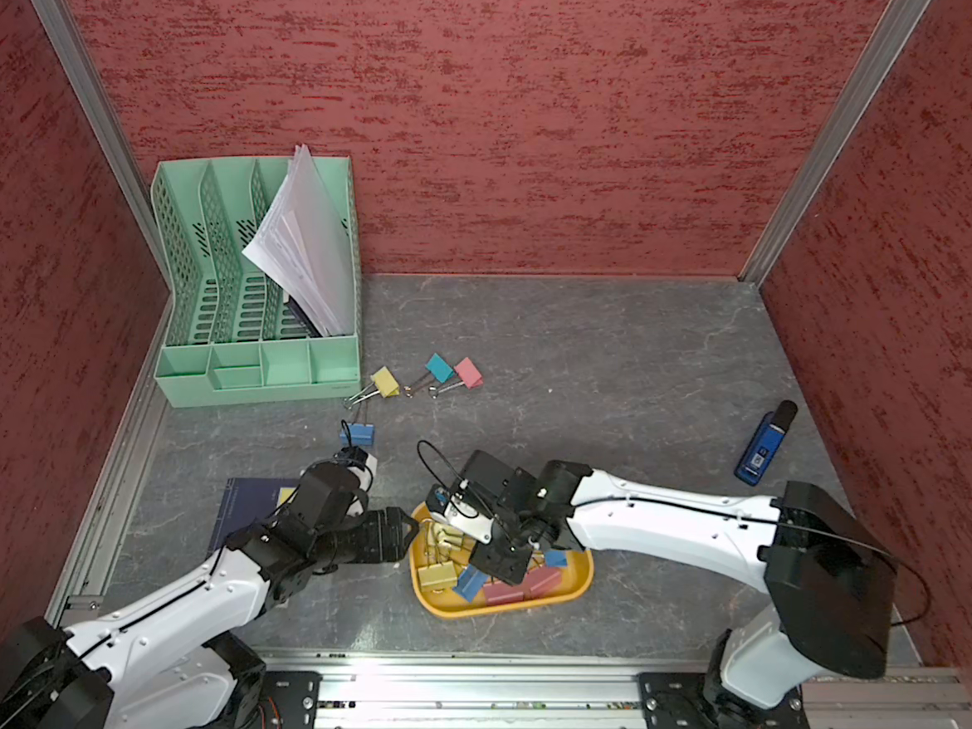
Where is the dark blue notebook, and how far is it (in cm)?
(246, 500), 92.9 cm
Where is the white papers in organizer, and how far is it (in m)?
(303, 240), 0.958 m
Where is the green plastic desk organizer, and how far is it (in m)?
(233, 334), 1.131 m
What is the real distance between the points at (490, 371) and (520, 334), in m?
0.112
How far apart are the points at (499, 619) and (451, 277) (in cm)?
66.4
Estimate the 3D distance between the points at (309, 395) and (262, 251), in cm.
26.6
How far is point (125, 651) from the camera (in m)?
0.462
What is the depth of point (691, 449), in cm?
99.5
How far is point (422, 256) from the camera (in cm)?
123.5
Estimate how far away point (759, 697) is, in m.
0.620
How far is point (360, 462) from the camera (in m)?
0.804
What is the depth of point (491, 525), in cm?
75.8
